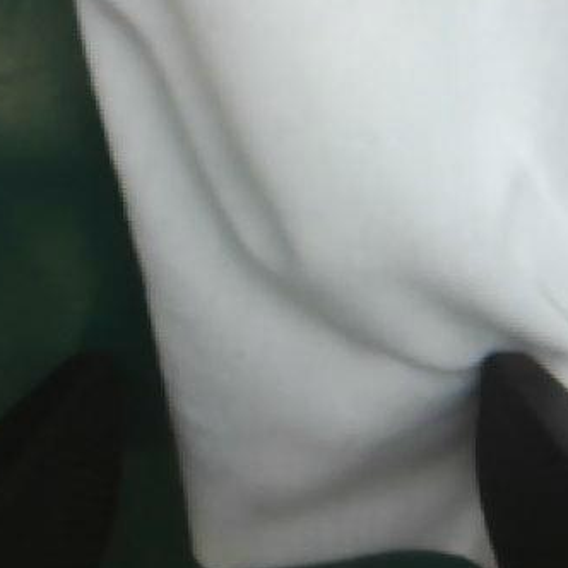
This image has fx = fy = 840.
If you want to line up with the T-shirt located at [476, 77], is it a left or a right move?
Right.
